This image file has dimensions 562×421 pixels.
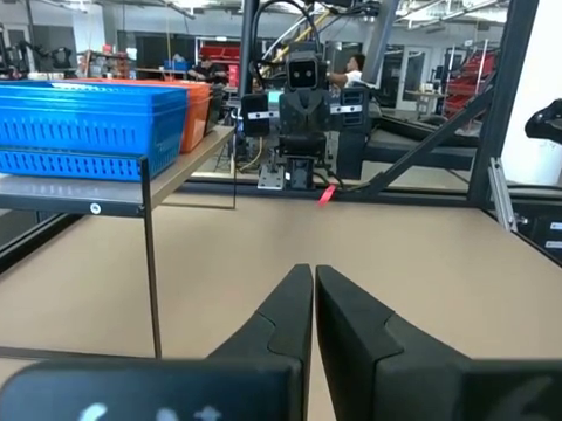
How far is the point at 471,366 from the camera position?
0.035 metres

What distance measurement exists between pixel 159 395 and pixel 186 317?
33.4 cm

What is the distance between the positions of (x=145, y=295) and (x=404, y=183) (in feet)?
1.826

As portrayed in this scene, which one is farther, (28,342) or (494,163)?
(494,163)

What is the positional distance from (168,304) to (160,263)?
0.248 feet

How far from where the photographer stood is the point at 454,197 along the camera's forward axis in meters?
0.701

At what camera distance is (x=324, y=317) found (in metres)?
0.087

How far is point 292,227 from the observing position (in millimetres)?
543

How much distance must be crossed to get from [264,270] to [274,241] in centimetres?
7.3

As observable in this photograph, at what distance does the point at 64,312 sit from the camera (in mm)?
341

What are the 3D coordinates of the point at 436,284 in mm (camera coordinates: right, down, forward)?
(179, 86, 437)

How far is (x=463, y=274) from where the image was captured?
1.522ft

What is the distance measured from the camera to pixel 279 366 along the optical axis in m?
0.035

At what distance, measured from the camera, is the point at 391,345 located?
6.1cm

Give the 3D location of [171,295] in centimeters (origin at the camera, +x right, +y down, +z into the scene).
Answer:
(-11.0, 8.5, 37.9)

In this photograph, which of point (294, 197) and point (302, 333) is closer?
point (302, 333)

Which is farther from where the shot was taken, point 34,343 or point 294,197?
point 294,197

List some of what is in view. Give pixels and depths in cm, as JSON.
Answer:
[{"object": "glossy rounded bar", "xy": [146, 392], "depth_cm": 3.5}]
